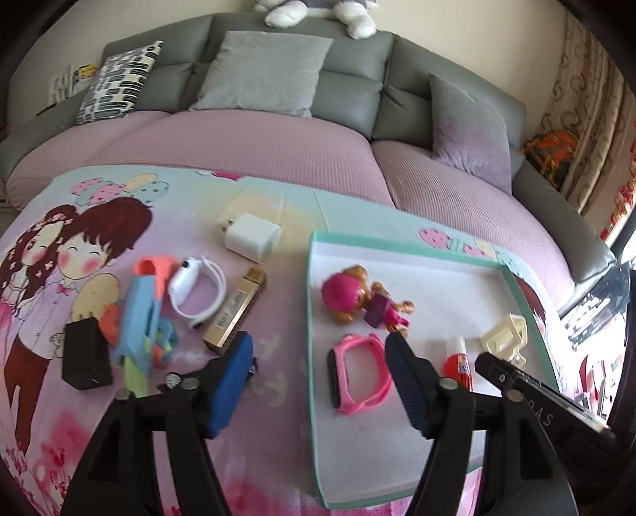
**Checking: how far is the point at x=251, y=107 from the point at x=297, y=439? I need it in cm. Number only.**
80.9

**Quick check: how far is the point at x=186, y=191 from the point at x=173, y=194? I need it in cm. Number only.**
1.9

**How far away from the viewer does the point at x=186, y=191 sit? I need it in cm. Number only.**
28.9

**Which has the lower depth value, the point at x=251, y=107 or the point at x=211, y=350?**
point at x=211, y=350

